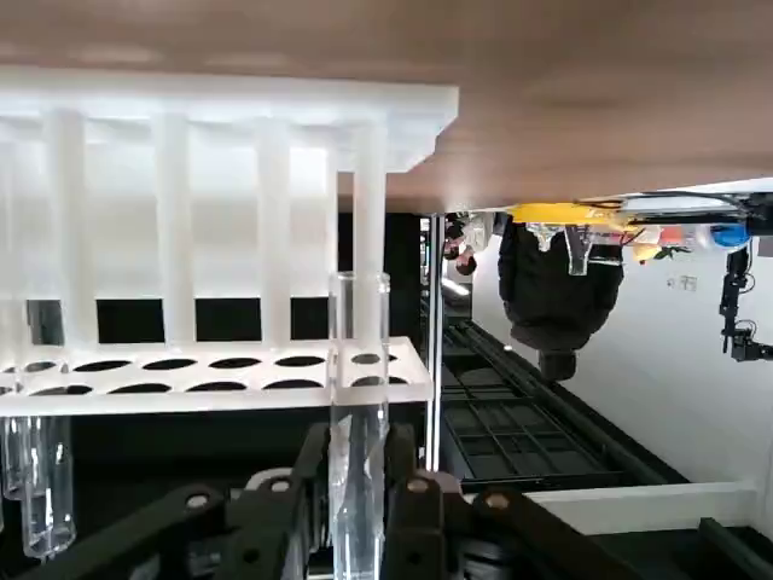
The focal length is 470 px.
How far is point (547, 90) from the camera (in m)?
0.123
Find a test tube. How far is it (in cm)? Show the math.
Location: (358, 361)
Edges: (331, 426), (388, 426)
Span in pixels = 388 - 331 = 57 px
True span ≈ 1.7 cm
Depth = focal length · true span / span in pixels = 470 · 1.7 / 57 = 14.0 cm
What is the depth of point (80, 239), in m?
0.140
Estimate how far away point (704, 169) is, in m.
0.287
